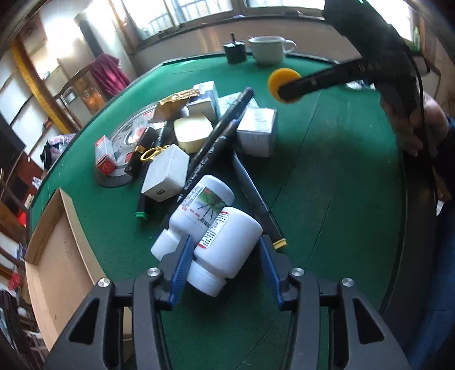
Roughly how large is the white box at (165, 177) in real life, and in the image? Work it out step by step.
True size: about 6.0 cm
Endpoints: (154, 199), (180, 148)
Size in pixels = sqrt((180 - 154)^2 + (199 - 148)^2) = 57 px
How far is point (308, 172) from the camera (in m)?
0.16
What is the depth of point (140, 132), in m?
0.26
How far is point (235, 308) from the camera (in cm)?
11.5
